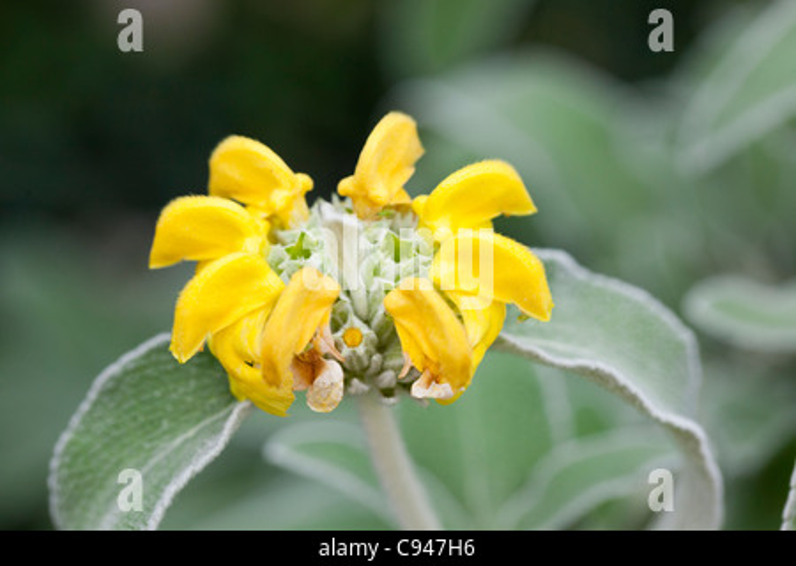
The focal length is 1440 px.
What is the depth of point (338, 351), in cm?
19.0
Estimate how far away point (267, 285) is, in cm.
19.0
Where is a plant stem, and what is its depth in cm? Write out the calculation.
Location: (395, 466)
Endpoints: (365, 395), (421, 529)
Size in the image = √((421 − 365)² + (529 − 395)²) = 145 px
Real size ≈ 2.2 cm
Distance from the camera = focal length × real size ÷ size in the image = 1440 × 2.2 ÷ 145 = 21.8 cm
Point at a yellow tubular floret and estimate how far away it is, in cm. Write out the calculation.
Location: (294, 326)
Endpoints: (267, 386), (317, 271)
Size in the image = √((317 − 267)² + (386 − 271)²) = 125 px
Real size ≈ 1.6 cm
Distance from the camera = focal length × real size ÷ size in the image = 1440 × 1.6 ÷ 125 = 18.4 cm
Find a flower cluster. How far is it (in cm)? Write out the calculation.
Location: (349, 275)
Endpoints: (151, 264), (543, 271)
Size in the image = √((543 − 151)² + (271 − 264)²) = 392 px
Real size ≈ 5.2 cm
Distance from the camera = focal length × real size ÷ size in the image = 1440 × 5.2 ÷ 392 = 19.1 cm
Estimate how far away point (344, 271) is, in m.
0.19
